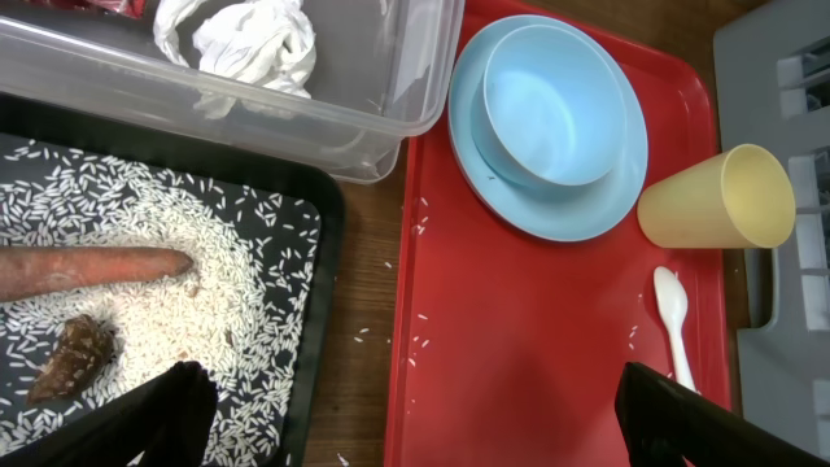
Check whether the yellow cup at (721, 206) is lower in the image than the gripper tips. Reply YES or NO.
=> NO.
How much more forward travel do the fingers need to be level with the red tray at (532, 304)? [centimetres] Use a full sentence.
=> In the gripper's forward direction, the gap from the tips to the red tray at (532, 304) measures 19.3 centimetres.
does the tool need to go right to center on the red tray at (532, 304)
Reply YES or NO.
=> YES.
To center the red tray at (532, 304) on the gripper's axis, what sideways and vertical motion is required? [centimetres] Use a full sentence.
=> The sideways and vertical offset from the gripper's axis to the red tray at (532, 304) is 8.9 centimetres right and 11.6 centimetres down.
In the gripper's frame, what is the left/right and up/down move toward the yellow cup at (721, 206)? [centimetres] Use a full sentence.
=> The alignment correction needed for the yellow cup at (721, 206) in gripper coordinates is 21.2 centimetres right and 3.7 centimetres down.
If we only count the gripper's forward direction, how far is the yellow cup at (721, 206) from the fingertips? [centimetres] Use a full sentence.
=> Depth-wise, along the approach, the yellow cup at (721, 206) lies in front of the fingers by 19.6 centimetres.
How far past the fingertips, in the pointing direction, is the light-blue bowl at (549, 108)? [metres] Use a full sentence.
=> The approach depth from the fingertips to the light-blue bowl at (549, 108) is about 0.290 metres.
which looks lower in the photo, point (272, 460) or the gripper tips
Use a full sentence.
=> In the photo, point (272, 460) appears lower than the gripper tips.
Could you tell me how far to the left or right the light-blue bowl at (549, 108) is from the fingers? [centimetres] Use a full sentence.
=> Relative to the jaws, the side-to-side position of the light-blue bowl at (549, 108) is 11.2 centimetres right.
